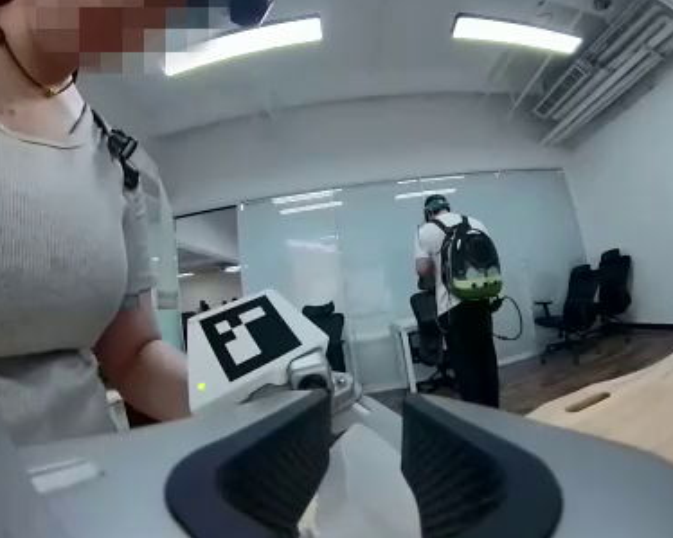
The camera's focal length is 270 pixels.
From the camera, how far is point [315, 281]?
Answer: Maybe 3.07 m.
Report the depth value at point [234, 247].
Answer: It's about 3.32 m away.
Say how far point [296, 472] is from point [315, 281].
Answer: Close to 3.00 m.
Less than 5 m between the lens and point [315, 150]?
Answer: yes
I'd like the distance from the camera to point [197, 396].
Answer: It's 0.14 m away.
Estimate depth: point [582, 45].
Answer: Depth: 1.65 m.
Report the depth value at point [153, 89].
Answer: Estimated at 2.38 m.
